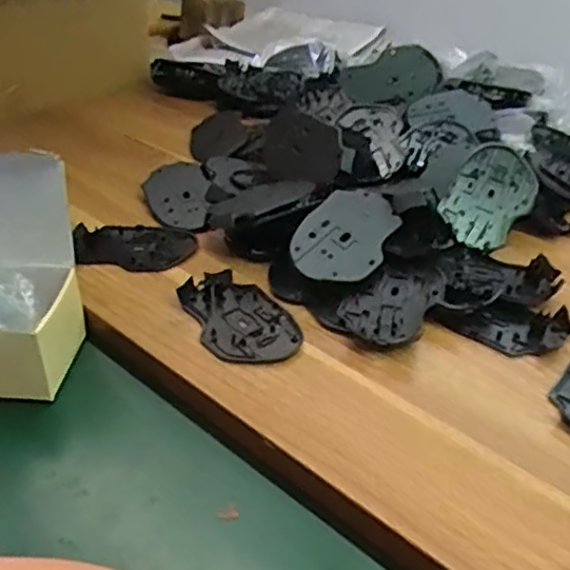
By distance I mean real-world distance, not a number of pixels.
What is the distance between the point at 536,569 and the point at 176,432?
234 mm

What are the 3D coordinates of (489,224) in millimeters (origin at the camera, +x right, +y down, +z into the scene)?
(191, -56, 628)

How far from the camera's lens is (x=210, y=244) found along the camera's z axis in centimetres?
64.0

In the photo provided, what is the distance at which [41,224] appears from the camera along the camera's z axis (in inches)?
20.98

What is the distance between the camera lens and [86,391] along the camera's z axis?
503mm

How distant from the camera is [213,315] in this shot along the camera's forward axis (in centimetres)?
55.1

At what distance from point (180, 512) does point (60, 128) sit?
2.092 feet

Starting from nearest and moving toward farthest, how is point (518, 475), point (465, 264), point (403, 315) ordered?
point (518, 475) < point (403, 315) < point (465, 264)

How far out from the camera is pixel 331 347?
1.714 ft

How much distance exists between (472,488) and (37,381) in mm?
309

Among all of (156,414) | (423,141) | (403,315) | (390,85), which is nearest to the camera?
(156,414)

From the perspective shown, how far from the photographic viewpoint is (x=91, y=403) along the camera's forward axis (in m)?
0.494

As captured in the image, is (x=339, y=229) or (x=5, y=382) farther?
(x=339, y=229)

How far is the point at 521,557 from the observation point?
374 millimetres

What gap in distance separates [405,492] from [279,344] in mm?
157

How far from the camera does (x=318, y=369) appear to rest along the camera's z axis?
49.9cm

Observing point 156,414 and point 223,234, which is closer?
point 156,414

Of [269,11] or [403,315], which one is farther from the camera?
[269,11]

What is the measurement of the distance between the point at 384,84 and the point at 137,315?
0.482 meters

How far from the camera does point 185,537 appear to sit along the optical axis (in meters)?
0.414

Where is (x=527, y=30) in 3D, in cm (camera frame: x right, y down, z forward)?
(48.1, -50.6, 133.7)

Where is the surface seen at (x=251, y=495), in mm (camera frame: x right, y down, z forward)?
(-21, 133, 426)

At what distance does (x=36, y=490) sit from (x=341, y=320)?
250mm
